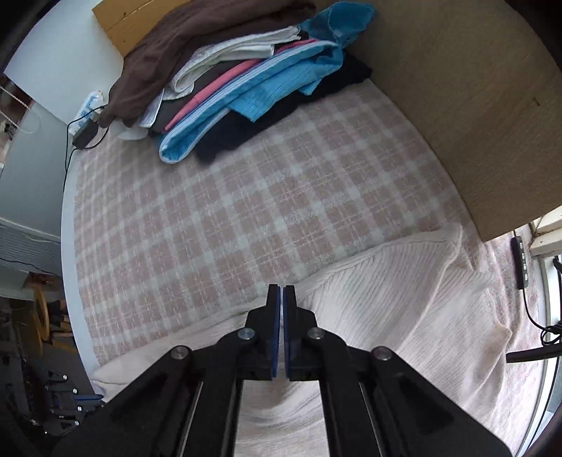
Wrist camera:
Input: Is pixel column 233, row 180 more distant from the camera than 9.5 centimetres? Yes or no?
Output: yes
Input: Is pixel column 324, row 205 more distant from the camera than 15 centimetres? Yes or no?
Output: yes
Input: Is pixel column 208, row 239 more distant from the camera than 10 centimetres? Yes or no?
Output: yes
Input: Is pixel column 135, row 318 more distant from the camera than 9.9 centimetres? Yes or no?
Output: yes
